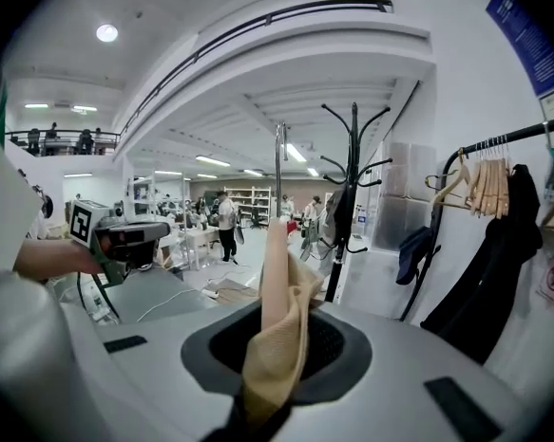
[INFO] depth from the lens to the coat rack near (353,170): 0.57 m.
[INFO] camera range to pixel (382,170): 0.70 m.
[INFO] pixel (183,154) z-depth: 3.93 m.
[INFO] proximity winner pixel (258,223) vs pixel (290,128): Pixel (290,128).
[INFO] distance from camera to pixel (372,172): 1.06 m.
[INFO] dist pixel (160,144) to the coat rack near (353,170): 4.57 m.
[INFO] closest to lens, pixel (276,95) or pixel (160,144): Pixel (276,95).
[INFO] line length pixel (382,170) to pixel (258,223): 5.23 m.
